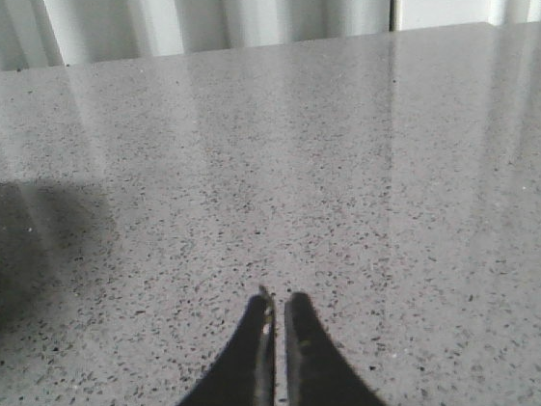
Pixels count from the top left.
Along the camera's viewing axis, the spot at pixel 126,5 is 611 millimetres out.
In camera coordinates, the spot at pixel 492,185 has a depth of 274 millimetres.
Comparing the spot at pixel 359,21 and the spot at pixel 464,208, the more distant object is the spot at pixel 359,21.
